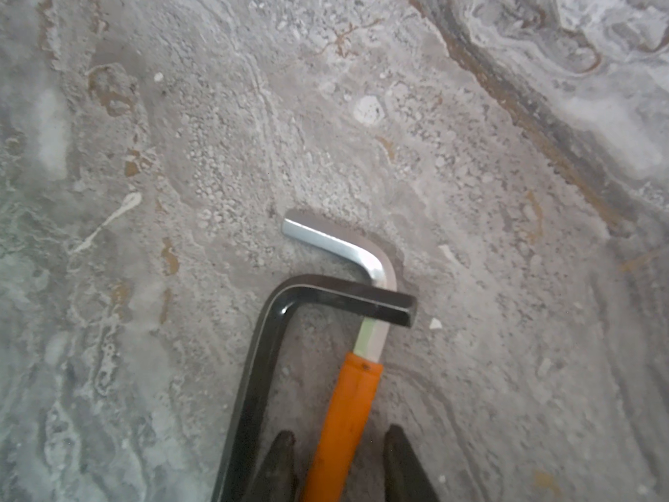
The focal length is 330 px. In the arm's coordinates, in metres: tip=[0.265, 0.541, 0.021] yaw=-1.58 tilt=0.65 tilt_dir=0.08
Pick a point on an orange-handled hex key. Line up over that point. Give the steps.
Orange-handled hex key: pixel (359, 380)
Spot straight below the gripper: (329, 448)
Error right in the picture ≈ 0.009 m
Error up in the picture ≈ 0.018 m
Picture right, in the arm's axes = (cos(yaw), sin(yaw)) = (cos(-1.58), sin(-1.58)) = (-0.009, -1.000)
Picture up, in the arm's axes = (-sin(yaw), cos(yaw)) = (1.000, -0.009)
Move = error right × picture right + error up × picture up = 0.009 × (-0.009, -1.000) + 0.018 × (1.000, -0.009) = (0.018, -0.009) m
Goal = tip + move = (0.265, 0.541) + (0.018, -0.009) = (0.283, 0.532) m
Distance to move = √(0.018² + (-0.009)²) = 0.02012 m
Lined up already (within 0.02 m)? 0.02012 ≥ 0.02, so no
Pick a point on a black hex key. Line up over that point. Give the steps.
Black hex key: pixel (262, 354)
Spot straight below the gripper: (329, 448)
Error right in the picture ≈ -0.020 m
Error up in the picture ≈ 0.024 m
Picture right, in the arm's axes = (cos(yaw), sin(yaw)) = (cos(-1.58), sin(-1.58)) = (-0.009, -1.000)
Picture up, in the arm's axes = (-sin(yaw), cos(yaw)) = (1.000, -0.009)
Move = error right × picture right + error up × picture up = -0.020 × (-0.009, -1.000) + 0.024 × (1.000, -0.009) = (0.024, 0.020) m
Goal = tip + move = (0.265, 0.541) + (0.024, 0.020) = (0.289, 0.561) m
Distance to move = √(0.024² + 0.020²) = 0.031 m
Lined up already (within 0.02 m)? 0.031 ≥ 0.02, so no
